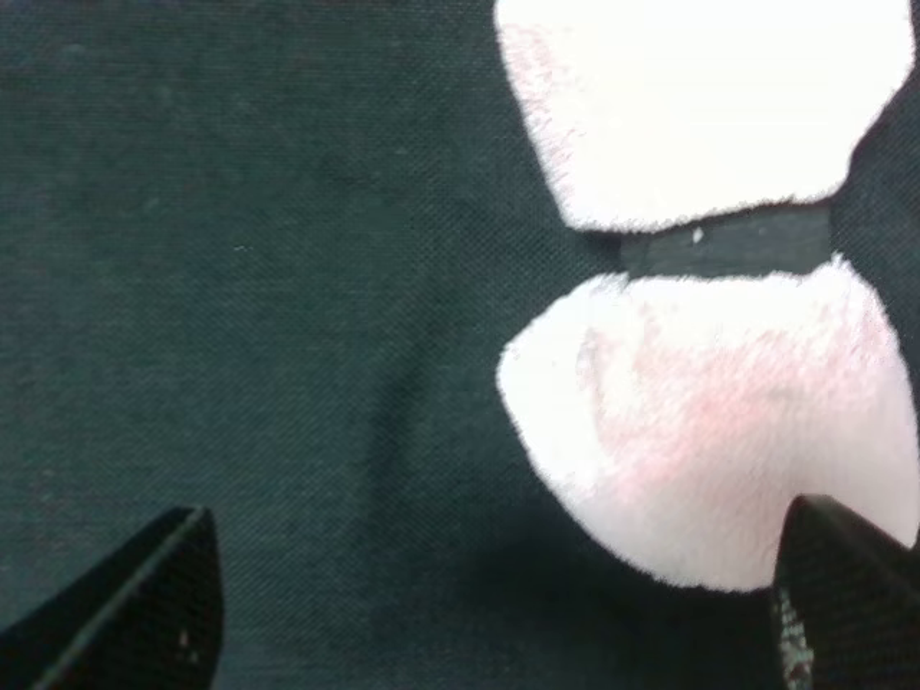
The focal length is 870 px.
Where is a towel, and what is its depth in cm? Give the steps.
Location: (672, 111)
Endpoints: (523, 115), (877, 115)
Apparent size = 877 - 523 = 354 px
True size ≈ 8.7 cm
Depth = focal length * true size / apparent size = 870 * 8.7 / 354 = 21.4 cm
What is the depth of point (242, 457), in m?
0.280
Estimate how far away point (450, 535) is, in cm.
28.7
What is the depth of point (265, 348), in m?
0.276
